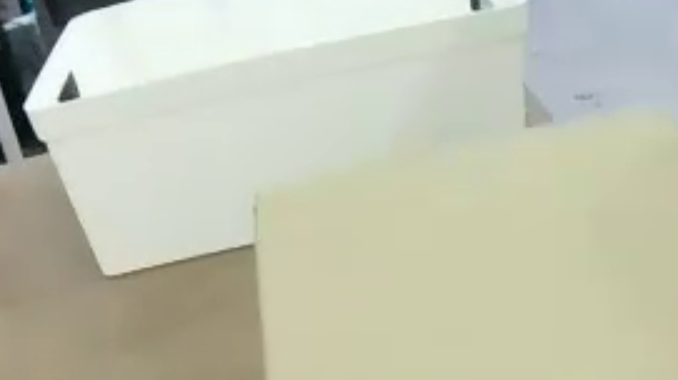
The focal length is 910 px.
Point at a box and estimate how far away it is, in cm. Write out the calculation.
Location: (183, 101)
Opposite edges: (54, 155), (523, 43)
Apparent size = √((523 - 54)² + (155 - 43)²) = 482 px
Actual size ≈ 32.9 cm
Distance = focal length · actual size / apparent size = 910 · 32.9 / 482 = 62.1 cm
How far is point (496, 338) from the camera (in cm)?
32.9
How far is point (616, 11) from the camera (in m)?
3.81
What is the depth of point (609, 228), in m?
0.38
